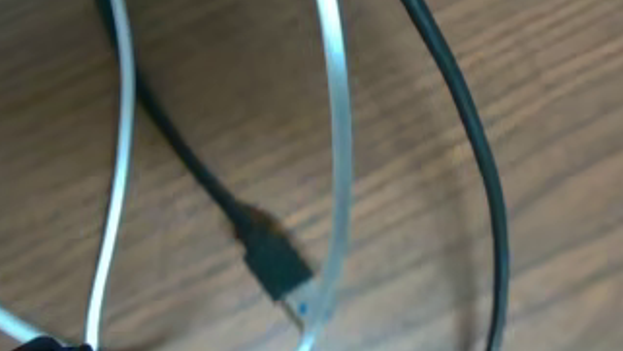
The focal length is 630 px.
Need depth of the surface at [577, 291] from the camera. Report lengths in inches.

8.7in

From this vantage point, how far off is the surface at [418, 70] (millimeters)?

219mm

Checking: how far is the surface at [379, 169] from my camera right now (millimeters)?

214mm

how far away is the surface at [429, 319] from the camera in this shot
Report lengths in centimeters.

21.3cm

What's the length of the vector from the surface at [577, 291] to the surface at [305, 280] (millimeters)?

100mm

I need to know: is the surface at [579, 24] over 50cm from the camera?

no

